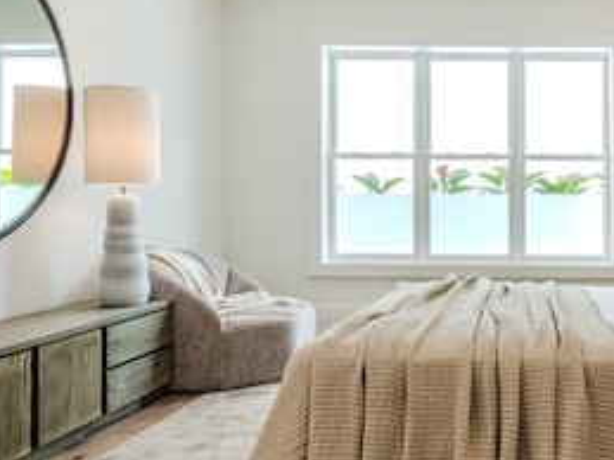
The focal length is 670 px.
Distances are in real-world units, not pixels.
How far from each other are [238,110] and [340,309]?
1.70 metres

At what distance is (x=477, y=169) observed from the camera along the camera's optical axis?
5023mm

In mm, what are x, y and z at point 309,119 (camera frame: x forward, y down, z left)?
(5211, -840, -64)

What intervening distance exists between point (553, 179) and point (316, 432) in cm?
378

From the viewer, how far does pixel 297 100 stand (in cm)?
523

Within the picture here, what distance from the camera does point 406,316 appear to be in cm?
207

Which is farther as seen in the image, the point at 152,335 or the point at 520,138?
the point at 520,138

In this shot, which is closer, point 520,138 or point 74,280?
point 74,280

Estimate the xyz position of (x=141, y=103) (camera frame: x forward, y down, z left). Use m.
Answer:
(3.64, -0.64, 0.78)

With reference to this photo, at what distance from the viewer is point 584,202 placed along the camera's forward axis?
4793 millimetres

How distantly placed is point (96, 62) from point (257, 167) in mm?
1635

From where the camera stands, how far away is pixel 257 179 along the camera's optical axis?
5.33 metres

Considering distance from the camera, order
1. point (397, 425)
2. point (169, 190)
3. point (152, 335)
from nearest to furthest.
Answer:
1. point (397, 425)
2. point (152, 335)
3. point (169, 190)

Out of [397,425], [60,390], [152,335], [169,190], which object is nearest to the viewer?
[397,425]

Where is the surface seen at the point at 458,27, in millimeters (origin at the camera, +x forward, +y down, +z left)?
(4842, -1515, -1145)

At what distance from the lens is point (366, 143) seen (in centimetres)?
524

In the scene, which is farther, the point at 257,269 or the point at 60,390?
the point at 257,269

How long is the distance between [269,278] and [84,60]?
6.93 feet

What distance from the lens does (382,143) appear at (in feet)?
17.1

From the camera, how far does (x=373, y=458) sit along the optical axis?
165 cm

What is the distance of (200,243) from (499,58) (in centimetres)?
262

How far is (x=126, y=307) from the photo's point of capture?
3642 millimetres

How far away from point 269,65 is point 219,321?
2238mm
